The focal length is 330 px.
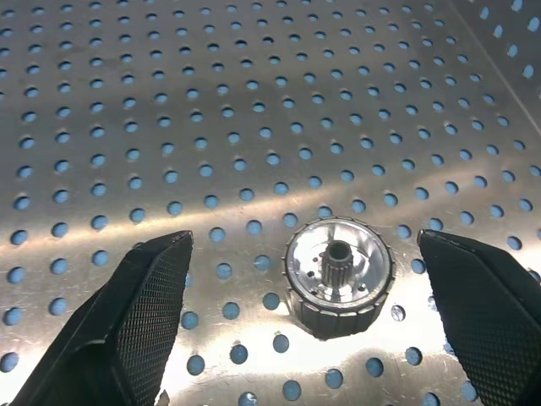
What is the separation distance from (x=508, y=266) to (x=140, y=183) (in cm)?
18.2

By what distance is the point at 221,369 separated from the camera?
159mm

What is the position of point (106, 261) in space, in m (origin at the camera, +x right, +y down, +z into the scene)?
(-0.086, 0.032, 0.179)

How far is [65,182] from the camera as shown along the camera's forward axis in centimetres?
19.7

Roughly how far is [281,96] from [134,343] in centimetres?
19.5

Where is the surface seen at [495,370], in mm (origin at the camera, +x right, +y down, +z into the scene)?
(48, 35, 68)

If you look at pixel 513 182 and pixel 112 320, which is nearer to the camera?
pixel 112 320

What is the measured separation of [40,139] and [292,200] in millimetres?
165

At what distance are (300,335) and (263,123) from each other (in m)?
0.131

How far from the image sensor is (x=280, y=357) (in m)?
0.162

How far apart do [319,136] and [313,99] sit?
0.033 m

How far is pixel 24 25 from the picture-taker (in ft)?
0.830

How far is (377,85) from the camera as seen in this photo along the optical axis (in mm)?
234

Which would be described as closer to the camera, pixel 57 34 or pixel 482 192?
pixel 482 192

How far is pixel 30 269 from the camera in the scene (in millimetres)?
174

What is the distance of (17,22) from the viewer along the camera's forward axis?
0.253 metres

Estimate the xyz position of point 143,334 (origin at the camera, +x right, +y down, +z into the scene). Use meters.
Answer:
(-0.025, 0.027, 0.068)

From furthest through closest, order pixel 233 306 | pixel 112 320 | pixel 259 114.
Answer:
pixel 259 114, pixel 233 306, pixel 112 320

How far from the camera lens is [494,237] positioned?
18.9 centimetres

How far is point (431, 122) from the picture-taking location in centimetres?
22.3

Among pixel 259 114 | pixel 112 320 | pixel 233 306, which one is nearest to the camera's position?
pixel 112 320

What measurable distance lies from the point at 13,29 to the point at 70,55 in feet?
0.174

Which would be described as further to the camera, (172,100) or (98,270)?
(172,100)
